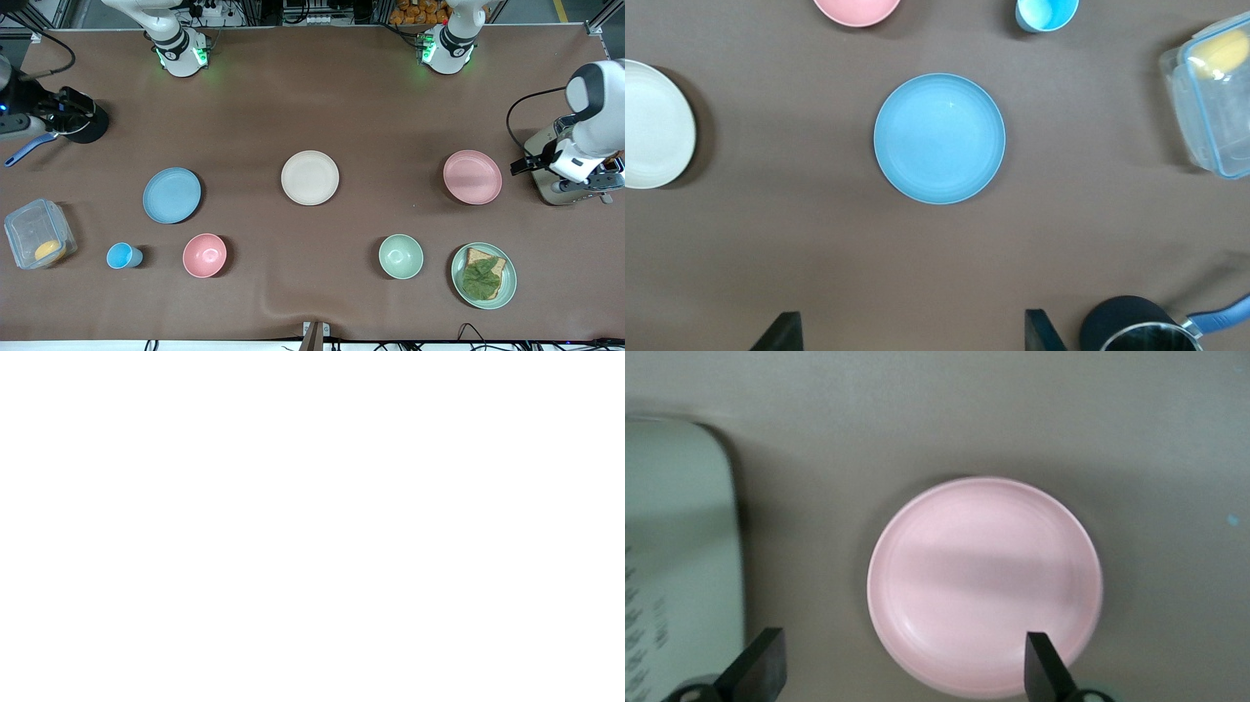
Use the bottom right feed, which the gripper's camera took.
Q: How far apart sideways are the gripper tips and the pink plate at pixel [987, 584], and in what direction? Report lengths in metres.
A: I'd say 0.060 m to the right.
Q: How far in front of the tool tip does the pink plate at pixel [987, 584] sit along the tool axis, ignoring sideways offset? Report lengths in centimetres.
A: Roughly 20.1 cm.
